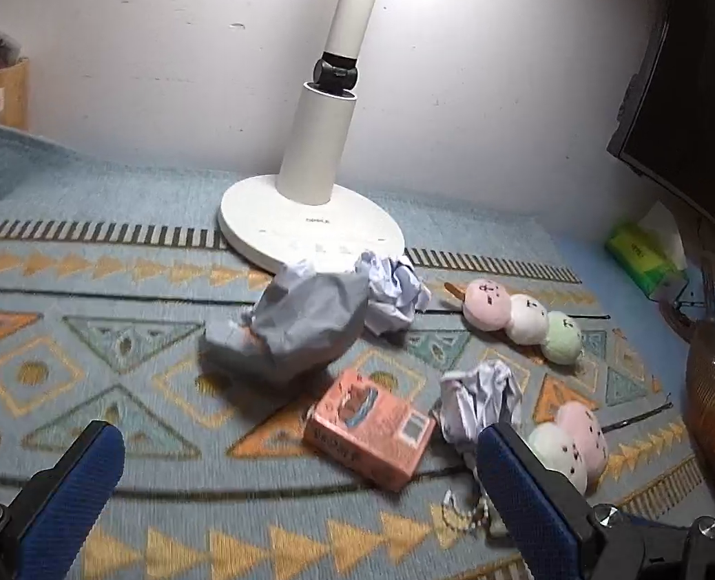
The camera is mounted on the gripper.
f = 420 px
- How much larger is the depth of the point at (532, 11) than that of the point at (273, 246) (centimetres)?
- 6.7 centimetres
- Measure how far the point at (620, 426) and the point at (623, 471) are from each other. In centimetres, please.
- 4.9 centimetres
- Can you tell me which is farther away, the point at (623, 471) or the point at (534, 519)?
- the point at (623, 471)
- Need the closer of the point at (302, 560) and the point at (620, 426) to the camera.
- the point at (302, 560)
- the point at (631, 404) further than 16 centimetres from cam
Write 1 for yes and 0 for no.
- 1
